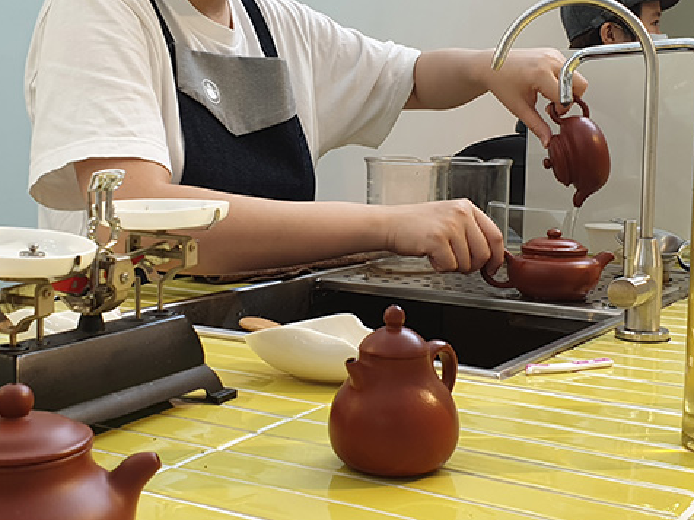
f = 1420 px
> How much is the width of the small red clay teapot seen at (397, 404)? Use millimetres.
85 millimetres, roughly.
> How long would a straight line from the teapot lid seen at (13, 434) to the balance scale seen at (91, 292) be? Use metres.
About 0.254 metres, straight-line.
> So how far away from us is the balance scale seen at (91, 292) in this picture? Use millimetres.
Its depth is about 829 millimetres.
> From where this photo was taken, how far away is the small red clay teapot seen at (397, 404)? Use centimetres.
73.2 centimetres from the camera.
